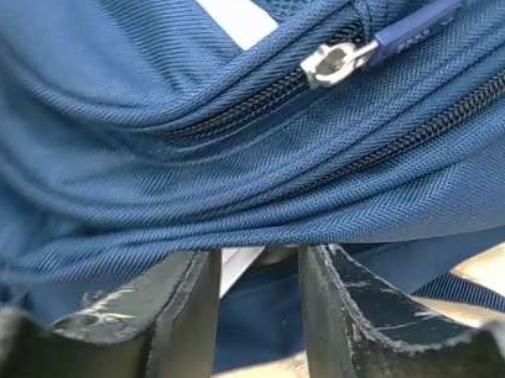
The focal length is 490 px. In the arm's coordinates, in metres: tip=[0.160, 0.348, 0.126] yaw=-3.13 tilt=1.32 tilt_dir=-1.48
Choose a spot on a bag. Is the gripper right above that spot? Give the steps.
Bag: at (227, 177)
Going straight down, the gripper lands at: (256, 230)
Offset right in the picture ≈ 0.005 m, after correcting for the viewing angle (in raw pixels, the point is left of the landing spot)
Offset up in the picture ≈ 0.001 m
Picture right, in the arm's axes = (cos(yaw), sin(yaw)) = (cos(-3.13), sin(-3.13)) = (-1.000, -0.012)
Picture up, in the arm's axes = (-sin(yaw), cos(yaw)) = (0.012, -1.000)
Move = offset right * picture right + offset up * picture up = 0.005 * (-1.000, -0.012) + 0.001 * (0.012, -1.000) = (-0.005, -0.001) m
New position = tip + move = (0.160, 0.348) + (-0.005, -0.001) = (0.155, 0.347) m
Length of the move = sqrt((-0.005)^2 + (-0.001)^2) = 0.005 m
Lined up (within 0.02 m)? 0.005 < 0.02, so yes
